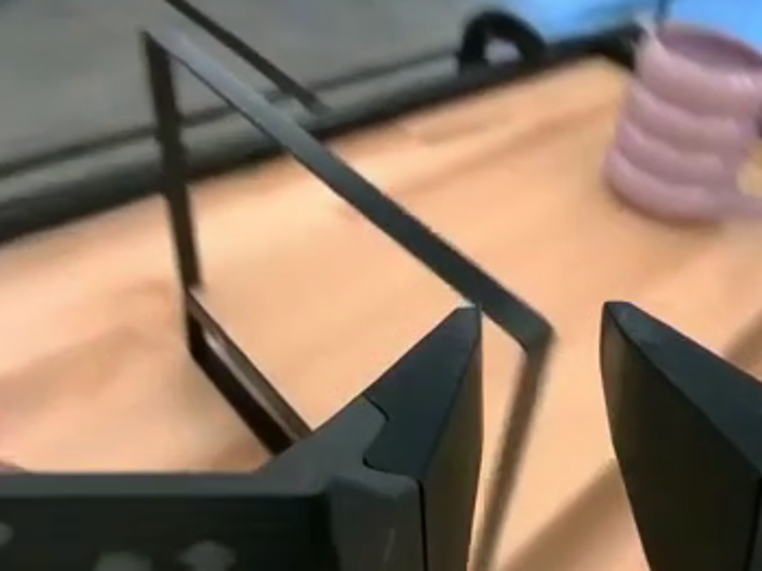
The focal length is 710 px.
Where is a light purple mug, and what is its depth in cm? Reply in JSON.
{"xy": [706, 85], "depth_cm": 40.8}
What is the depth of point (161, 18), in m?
2.226
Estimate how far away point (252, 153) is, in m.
0.500
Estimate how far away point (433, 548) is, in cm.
6.3
